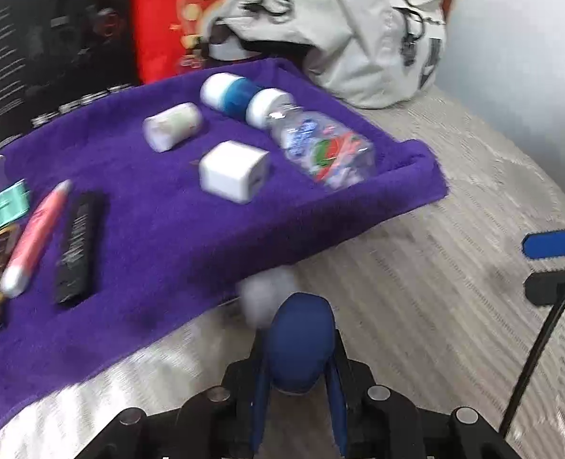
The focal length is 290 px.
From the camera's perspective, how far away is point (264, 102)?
20.3 cm

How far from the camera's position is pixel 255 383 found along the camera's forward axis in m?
0.080

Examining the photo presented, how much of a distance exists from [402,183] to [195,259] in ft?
0.393

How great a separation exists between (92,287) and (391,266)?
166 mm

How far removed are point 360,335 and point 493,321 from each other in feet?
0.302

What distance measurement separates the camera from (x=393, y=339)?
0.426 feet

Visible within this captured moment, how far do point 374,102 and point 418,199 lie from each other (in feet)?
0.530

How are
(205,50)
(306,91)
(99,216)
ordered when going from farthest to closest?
(205,50), (306,91), (99,216)

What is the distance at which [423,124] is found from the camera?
0.298 meters

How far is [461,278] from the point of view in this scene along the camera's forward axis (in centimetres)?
15.8

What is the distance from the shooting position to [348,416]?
66 mm

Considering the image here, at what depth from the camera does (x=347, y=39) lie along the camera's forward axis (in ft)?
0.806

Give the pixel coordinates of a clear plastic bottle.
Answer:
[321, 148]

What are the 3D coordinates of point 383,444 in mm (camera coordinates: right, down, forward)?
(25, 53, 55)

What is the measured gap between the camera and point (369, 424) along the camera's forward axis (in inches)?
2.52

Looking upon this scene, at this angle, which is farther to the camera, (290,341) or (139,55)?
(139,55)

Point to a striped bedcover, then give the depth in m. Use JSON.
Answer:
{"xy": [444, 314], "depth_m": 0.141}

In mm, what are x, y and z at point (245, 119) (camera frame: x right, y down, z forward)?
(-30, -91, 228)

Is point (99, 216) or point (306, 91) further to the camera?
point (306, 91)
